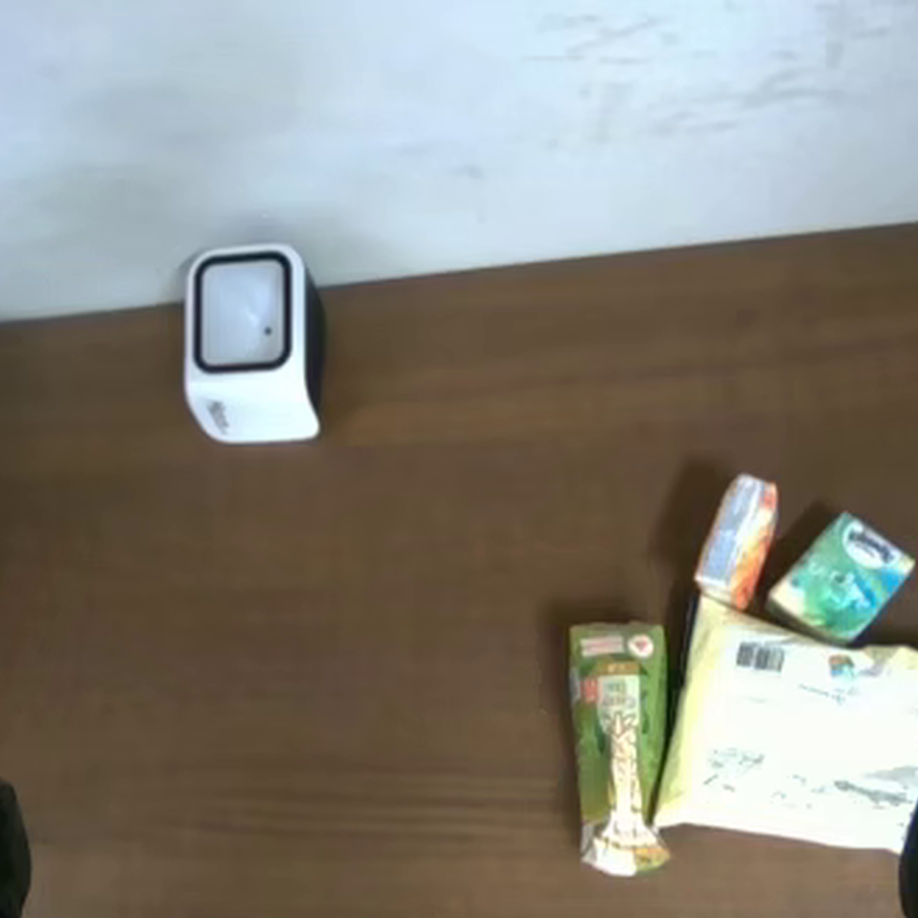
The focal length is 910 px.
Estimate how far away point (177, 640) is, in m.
0.633
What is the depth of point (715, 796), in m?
0.495
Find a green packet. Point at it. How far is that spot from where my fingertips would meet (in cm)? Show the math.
Where the fingertips would meet: at (458, 831), depth ≈ 9.5 cm
Green packet: at (615, 651), depth ≈ 52.4 cm
Ahead = object depth - fingertip depth = 52.4 - 9.5 = 42.9 cm
Right of the fingertips ≈ 8.9 cm
Down from the fingertips ≈ 5.3 cm
Straight-line distance = √(ahead² + right² + down²) = √(42.9² + 8.9² + 5.3²) = 44.1 cm
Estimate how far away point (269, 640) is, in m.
0.621
